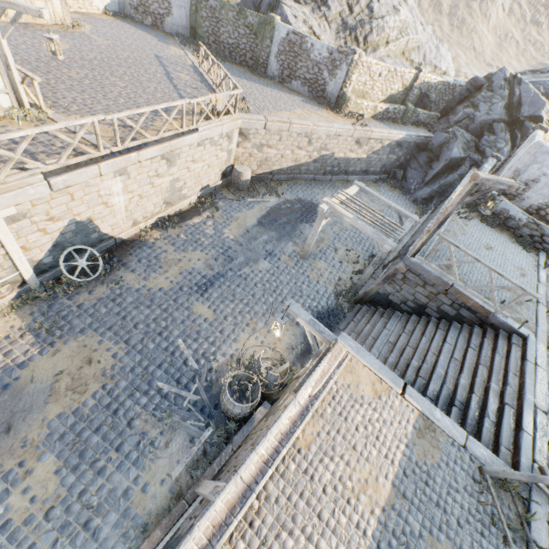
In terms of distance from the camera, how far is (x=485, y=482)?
5.00 metres

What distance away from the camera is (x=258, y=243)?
41.7 feet

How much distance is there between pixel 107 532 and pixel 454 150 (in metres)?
24.1

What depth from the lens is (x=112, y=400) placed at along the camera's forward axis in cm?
718

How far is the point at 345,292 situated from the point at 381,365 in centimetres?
608

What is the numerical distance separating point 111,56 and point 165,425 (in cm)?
1809

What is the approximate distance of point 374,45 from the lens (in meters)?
22.1

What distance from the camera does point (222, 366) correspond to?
8.49 meters

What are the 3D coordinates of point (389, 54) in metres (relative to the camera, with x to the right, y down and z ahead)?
(9.43, -18.11, 22.59)

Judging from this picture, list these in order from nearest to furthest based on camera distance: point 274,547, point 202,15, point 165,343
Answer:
point 274,547, point 165,343, point 202,15

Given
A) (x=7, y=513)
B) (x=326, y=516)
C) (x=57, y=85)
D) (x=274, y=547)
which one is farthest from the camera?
(x=57, y=85)

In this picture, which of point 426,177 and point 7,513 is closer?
point 7,513

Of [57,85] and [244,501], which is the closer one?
[244,501]

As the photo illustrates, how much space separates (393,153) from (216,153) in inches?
521

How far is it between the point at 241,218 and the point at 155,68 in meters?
9.92

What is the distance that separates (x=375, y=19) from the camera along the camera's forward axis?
22391 millimetres

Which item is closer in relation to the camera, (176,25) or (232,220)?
(232,220)

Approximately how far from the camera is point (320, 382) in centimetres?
544

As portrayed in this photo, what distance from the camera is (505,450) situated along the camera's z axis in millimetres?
5648

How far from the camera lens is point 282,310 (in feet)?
34.4

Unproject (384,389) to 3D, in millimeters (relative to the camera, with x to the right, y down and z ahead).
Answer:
(2301, 2391, 5730)

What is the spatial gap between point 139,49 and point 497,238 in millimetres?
21909

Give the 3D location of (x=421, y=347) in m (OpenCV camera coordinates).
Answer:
(4.61, 2.30, 8.59)
